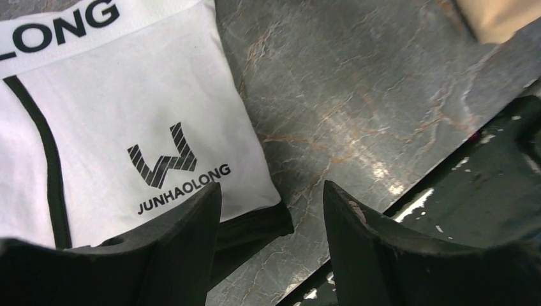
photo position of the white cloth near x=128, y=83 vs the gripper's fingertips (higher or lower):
Higher.
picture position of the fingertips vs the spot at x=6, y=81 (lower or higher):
Lower.
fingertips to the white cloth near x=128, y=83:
11 centimetres.
